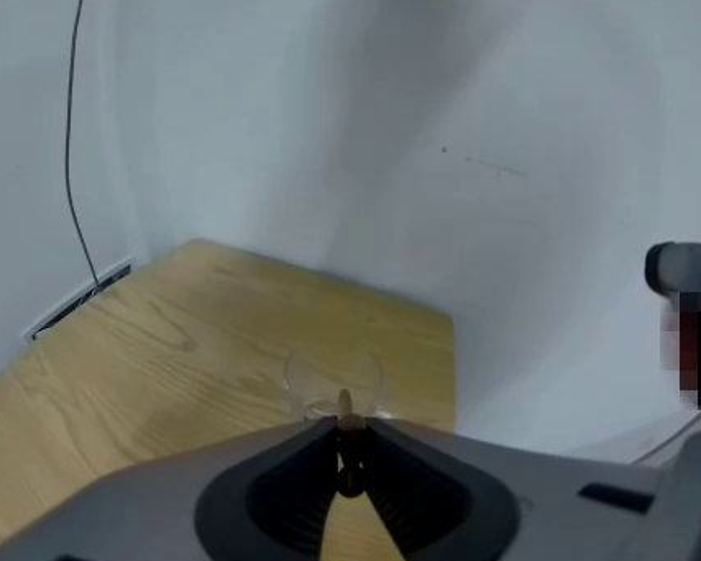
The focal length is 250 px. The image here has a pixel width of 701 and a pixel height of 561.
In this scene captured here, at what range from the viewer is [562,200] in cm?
31.1

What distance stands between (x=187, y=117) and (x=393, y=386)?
61.2 centimetres

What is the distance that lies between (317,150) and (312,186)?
6.3 centimetres

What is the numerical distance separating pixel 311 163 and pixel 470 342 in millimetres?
472

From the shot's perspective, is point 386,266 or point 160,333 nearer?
point 160,333

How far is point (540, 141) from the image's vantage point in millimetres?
282

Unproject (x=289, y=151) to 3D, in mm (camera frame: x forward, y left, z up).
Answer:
(397, 104, 223)

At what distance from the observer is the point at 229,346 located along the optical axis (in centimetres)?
31.7

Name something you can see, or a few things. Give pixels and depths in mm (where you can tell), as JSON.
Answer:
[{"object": "clear glass cup", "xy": [335, 383]}, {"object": "pale wooden table", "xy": [150, 355], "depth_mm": 277}]

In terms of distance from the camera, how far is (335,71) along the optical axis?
312 millimetres

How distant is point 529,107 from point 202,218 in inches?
25.69

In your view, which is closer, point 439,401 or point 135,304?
point 439,401

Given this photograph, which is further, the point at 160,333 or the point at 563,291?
the point at 563,291

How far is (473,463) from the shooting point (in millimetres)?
59

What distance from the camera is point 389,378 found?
32.1 centimetres

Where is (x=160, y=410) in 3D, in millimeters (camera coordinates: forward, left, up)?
(221, 221, -148)

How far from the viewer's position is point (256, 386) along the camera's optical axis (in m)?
0.28

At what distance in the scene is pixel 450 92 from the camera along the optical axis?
290mm
